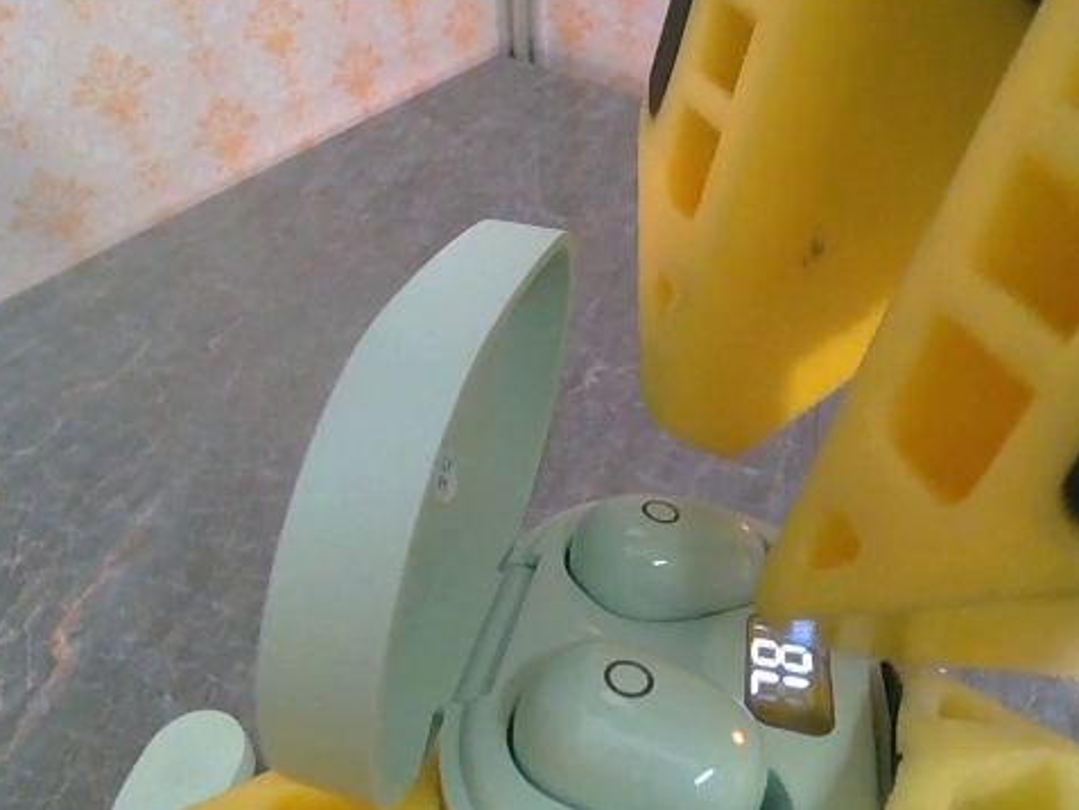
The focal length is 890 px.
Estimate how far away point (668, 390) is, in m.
0.10
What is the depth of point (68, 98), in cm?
59.7
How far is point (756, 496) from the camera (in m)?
0.49
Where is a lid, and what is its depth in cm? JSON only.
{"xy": [419, 471], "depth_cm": 5.3}
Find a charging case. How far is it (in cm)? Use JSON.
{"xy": [419, 537], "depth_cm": 5.4}
